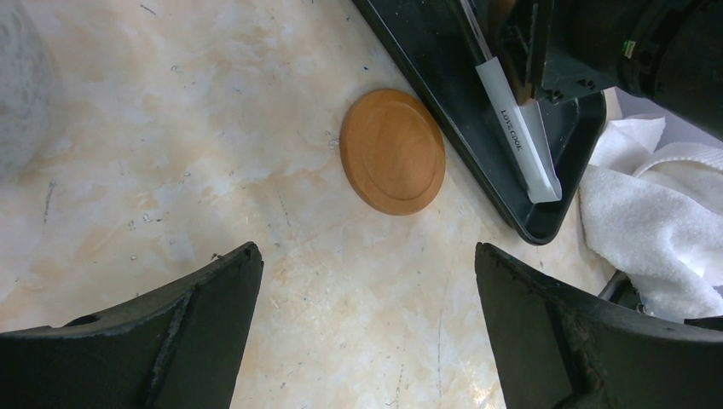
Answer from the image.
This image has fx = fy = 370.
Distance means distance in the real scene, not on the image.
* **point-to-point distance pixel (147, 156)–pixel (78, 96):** 37 millimetres.
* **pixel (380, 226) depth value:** 252 millimetres.
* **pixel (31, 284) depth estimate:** 150 millimetres.
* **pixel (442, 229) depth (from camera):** 286 millimetres.
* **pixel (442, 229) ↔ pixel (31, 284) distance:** 240 millimetres.
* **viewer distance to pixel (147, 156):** 178 millimetres.
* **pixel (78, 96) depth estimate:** 165 millimetres.
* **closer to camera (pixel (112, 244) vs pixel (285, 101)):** Pixel (112, 244).
